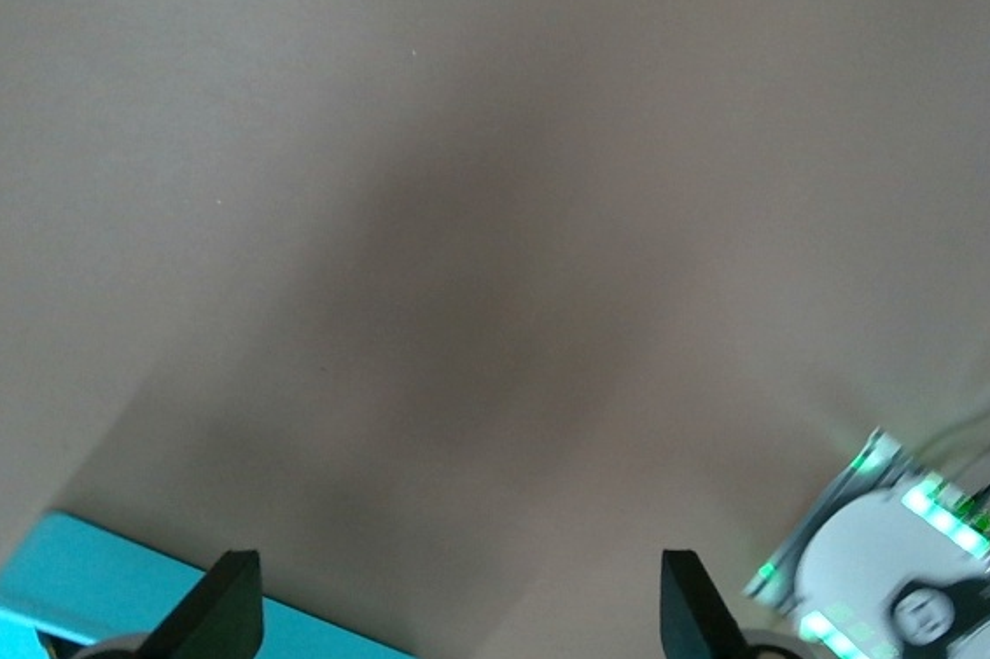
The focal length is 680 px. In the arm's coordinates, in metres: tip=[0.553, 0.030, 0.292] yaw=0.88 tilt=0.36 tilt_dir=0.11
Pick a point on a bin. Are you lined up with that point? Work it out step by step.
Bin: at (97, 572)
Where the gripper would land: (364, 256)
Gap right in the image: about -0.174 m
Gap up in the image: about -0.158 m
Image right, in the arm's axes = (cos(yaw), sin(yaw)) = (cos(0.88), sin(0.88)) = (0.637, 0.771)
Image up, in the arm's axes = (-sin(yaw), cos(yaw)) = (-0.771, 0.637)
Move = gap right * image right + gap up * image up = -0.174 * (0.637, 0.771) + (-0.158) * (-0.771, 0.637) = (0.011, -0.235) m
Target = tip + move = (0.553, 0.030) + (0.011, -0.235) = (0.564, -0.205) m
Distance to move = sqrt(0.011^2 + (-0.235)^2) = 0.235 m
Lined up (within 0.02 m)? 0.235 >= 0.02, so no
